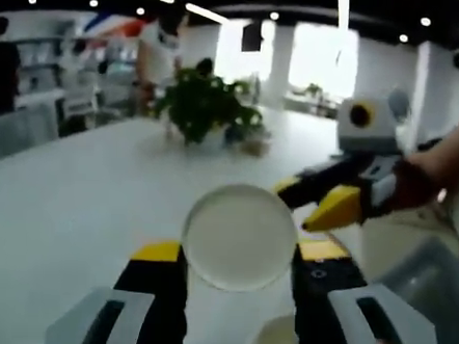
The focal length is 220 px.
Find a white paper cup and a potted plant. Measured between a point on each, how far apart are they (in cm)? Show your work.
White paper cup: at (239, 231), depth: about 10.2 cm
Potted plant: at (203, 104), depth: about 71.1 cm
Offset across the image: about 20.4 cm
Depth offset = 71.1 - 10.2 = 60.9 cm
Straight-line distance = sqrt(offset across the image^2 + depth offset^2) = sqrt(20.4^2 + 60.9^2) = 64.2 cm
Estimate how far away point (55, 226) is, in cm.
34.8
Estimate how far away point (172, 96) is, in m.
0.77
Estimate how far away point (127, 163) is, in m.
0.68
